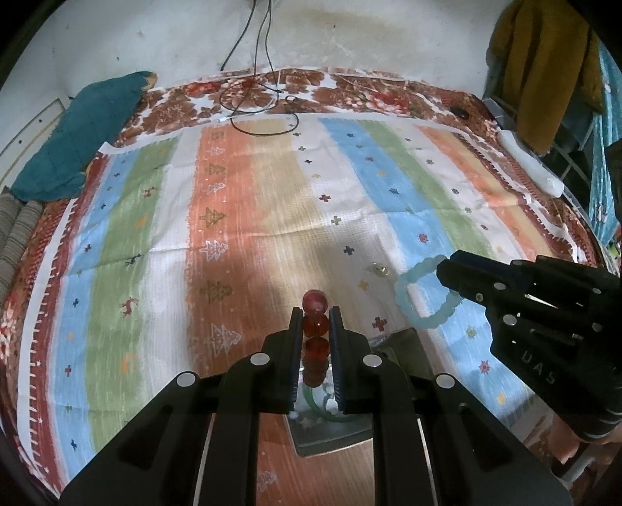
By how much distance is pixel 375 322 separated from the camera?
0.285 m

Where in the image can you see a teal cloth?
(78,136)

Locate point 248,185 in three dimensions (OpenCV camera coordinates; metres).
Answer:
(-0.117, -0.126, 0.401)

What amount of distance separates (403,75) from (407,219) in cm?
90.0

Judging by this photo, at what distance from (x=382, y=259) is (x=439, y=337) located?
138mm

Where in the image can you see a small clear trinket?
(380, 269)

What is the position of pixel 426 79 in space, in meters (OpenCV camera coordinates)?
(0.534, -0.847, 0.819)

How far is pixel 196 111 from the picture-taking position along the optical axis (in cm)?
57.0

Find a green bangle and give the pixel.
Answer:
[329, 416]

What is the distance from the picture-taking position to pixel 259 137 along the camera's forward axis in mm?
498

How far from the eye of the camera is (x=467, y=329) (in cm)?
28.0

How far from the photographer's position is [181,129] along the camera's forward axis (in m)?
0.520

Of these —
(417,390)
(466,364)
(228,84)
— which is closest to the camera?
(417,390)

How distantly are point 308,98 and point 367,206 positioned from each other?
20.33 inches

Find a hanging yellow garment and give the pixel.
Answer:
[544, 70]

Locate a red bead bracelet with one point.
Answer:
[315, 325]

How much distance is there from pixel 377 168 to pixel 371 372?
476mm

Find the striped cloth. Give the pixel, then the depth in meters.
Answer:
(272, 202), 0.383 meters

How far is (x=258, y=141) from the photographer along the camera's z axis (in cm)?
48.8

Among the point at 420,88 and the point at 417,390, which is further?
the point at 420,88

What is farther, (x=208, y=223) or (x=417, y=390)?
(x=208, y=223)

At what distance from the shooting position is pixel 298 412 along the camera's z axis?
21.3cm

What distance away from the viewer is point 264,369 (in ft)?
0.227
